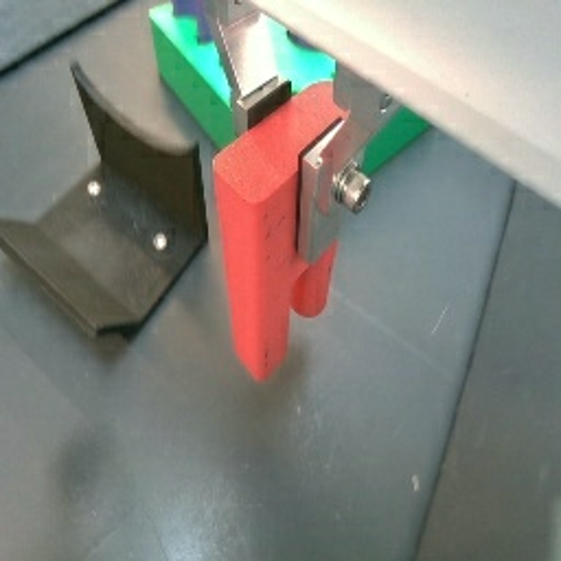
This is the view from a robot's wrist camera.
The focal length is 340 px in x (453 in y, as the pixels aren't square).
point x=296, y=51 compared to point x=90, y=439, nearer: Point x=90, y=439
point x=62, y=44 camera depth: 0.398 m
3D distance between point x=90, y=439 and point x=224, y=494: 0.088 m
point x=415, y=533 z distance from camera: 0.200 m
